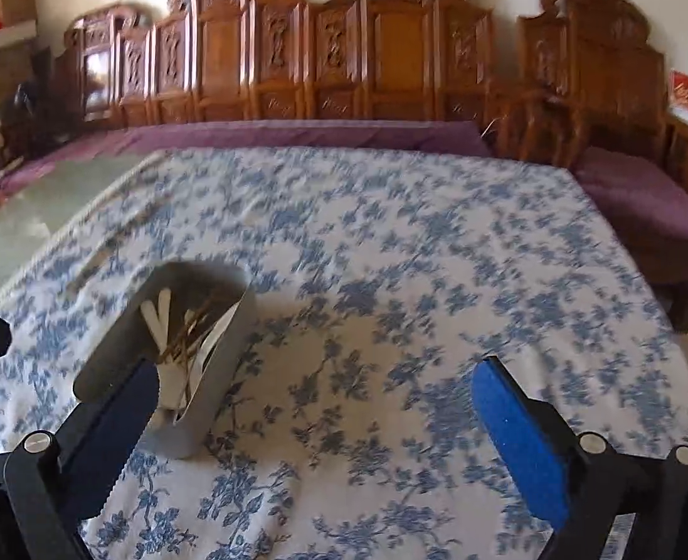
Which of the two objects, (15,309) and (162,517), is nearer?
(162,517)

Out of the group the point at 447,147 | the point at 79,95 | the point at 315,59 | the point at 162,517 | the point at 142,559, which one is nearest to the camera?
the point at 142,559

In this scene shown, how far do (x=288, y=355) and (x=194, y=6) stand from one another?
5.195 feet

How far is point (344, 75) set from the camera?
4.272 ft

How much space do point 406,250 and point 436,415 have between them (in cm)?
25.3

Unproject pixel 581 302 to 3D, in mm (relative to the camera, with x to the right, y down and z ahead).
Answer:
(308, 34, 431)

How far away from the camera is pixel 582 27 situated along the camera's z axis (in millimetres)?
1036

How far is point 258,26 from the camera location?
1.257 m

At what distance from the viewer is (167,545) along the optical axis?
0.224 metres

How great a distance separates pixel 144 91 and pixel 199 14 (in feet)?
1.446

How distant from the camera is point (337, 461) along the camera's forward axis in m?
0.295

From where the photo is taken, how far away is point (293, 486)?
27.6 cm

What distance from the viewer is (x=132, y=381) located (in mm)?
94

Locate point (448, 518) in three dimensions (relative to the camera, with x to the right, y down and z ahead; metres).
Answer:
(0.084, 0.185, 0.252)

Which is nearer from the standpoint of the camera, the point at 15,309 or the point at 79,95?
the point at 15,309

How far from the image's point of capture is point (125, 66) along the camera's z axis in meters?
1.390

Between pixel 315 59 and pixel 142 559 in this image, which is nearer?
pixel 142 559

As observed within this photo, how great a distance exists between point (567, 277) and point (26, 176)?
5.840ft

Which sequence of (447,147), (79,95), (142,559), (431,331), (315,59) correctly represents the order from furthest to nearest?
(79,95)
(315,59)
(447,147)
(431,331)
(142,559)

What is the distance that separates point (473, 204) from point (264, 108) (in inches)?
43.12

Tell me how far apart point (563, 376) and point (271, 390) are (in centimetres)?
29.7

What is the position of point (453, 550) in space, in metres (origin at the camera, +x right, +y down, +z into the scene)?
(0.085, 0.203, 0.230)

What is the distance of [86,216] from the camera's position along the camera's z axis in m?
0.623
